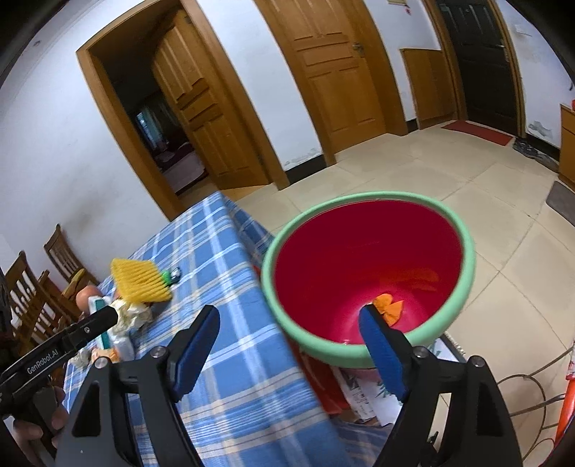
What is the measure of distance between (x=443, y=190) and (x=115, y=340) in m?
1.459

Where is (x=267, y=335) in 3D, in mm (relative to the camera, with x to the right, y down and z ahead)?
(-18, 76, 183)

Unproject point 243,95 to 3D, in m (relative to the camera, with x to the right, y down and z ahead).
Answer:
(-0.313, -1.065, 1.226)

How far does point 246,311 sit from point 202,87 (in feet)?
6.407

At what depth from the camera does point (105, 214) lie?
1.309 m

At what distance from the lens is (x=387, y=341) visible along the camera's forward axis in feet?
0.255

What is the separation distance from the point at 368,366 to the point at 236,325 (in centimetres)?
13.0

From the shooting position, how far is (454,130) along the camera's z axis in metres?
1.505

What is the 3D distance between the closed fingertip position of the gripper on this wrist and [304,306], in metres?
0.224

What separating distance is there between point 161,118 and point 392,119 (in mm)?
3637

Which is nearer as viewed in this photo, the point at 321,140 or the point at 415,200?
the point at 415,200

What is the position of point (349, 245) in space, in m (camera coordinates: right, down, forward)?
(0.102, -0.006, 0.361)

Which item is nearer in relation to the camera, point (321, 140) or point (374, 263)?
point (374, 263)

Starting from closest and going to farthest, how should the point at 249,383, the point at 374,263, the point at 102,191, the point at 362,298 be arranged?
the point at 249,383 → the point at 374,263 → the point at 362,298 → the point at 102,191

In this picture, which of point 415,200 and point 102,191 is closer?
point 415,200

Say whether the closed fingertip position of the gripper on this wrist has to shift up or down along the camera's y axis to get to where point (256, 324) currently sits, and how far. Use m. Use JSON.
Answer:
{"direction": "down", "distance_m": 0.034}

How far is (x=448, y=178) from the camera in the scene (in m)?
1.067

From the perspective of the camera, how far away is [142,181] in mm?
1318

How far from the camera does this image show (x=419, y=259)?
0.309m

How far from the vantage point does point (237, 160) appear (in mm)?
1881

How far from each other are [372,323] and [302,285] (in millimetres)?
244

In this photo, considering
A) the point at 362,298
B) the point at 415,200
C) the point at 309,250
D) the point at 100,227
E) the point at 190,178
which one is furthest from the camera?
the point at 190,178

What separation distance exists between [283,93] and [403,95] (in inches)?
47.63

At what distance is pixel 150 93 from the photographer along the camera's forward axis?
8.160 feet

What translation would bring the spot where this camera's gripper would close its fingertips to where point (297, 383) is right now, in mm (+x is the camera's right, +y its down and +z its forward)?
(5, 64, 14)

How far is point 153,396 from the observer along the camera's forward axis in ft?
0.156

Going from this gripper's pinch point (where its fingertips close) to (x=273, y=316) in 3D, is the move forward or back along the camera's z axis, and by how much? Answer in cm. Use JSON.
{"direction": "forward", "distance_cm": 7.6}
